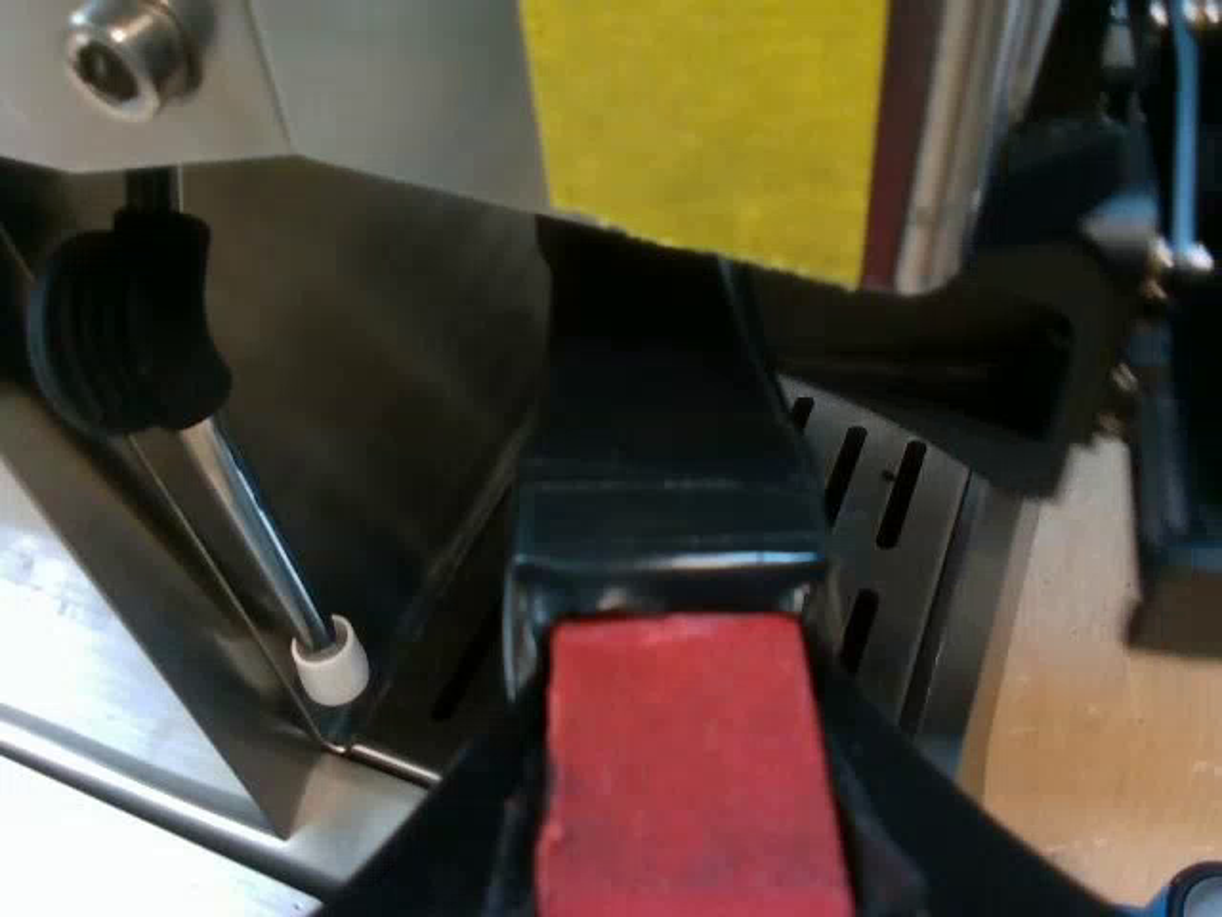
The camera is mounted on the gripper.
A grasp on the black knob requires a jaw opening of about 2.2 cm.
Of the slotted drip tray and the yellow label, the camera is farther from the slotted drip tray.
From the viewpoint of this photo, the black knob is 14.8 cm away.
